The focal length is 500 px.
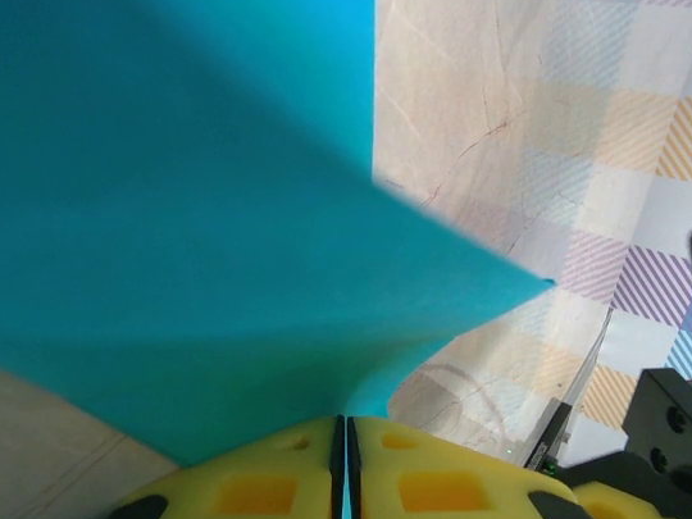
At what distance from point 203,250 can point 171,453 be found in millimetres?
29

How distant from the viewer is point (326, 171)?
7.4cm

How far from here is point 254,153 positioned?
62 mm

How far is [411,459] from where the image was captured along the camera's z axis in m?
0.07

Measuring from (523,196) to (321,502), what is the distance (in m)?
0.13

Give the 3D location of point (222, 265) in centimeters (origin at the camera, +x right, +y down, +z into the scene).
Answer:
(-1.6, 0.1, 6.4)

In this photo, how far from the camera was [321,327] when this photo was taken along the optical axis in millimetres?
86

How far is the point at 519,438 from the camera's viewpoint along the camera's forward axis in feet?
1.11

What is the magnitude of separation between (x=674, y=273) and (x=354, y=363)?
62.0 cm

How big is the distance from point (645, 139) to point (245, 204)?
39.6 centimetres

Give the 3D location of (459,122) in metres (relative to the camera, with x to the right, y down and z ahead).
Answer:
(0.024, -0.029, 0.107)

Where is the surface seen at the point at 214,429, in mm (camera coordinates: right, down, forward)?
(-19, 25, 73)

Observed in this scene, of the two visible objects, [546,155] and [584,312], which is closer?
[546,155]

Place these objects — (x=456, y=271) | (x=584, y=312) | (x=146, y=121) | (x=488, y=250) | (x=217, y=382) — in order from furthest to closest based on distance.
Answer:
1. (x=584, y=312)
2. (x=488, y=250)
3. (x=456, y=271)
4. (x=217, y=382)
5. (x=146, y=121)

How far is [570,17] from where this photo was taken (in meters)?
0.14

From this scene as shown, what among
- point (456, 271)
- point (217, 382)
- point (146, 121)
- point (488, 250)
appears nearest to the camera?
point (146, 121)

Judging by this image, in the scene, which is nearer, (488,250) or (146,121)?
(146,121)

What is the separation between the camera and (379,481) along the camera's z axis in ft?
0.22

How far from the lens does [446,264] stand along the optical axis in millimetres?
122

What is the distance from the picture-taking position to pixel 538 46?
132 mm

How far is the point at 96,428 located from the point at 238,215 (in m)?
0.03

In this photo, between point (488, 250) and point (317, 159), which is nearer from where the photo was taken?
point (317, 159)

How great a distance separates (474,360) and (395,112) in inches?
4.61
